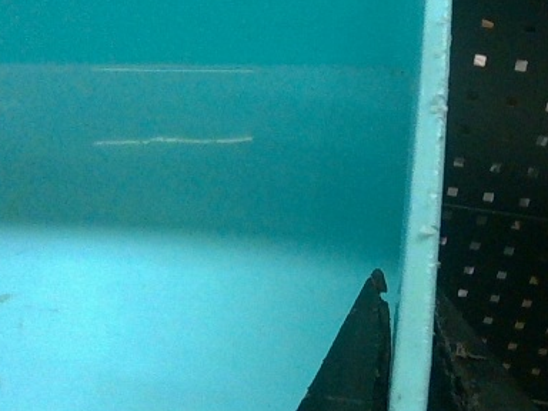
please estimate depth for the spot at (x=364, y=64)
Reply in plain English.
The camera is 18.3 cm from the spot at (x=364, y=64).

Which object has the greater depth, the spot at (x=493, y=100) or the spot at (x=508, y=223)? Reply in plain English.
I think the spot at (x=508, y=223).

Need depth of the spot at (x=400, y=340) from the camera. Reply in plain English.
The depth is 6.6 cm.

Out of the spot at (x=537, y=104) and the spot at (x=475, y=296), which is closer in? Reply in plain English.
Should be the spot at (x=537, y=104).

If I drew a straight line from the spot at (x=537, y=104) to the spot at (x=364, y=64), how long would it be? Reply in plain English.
I'd say 42.2 cm.

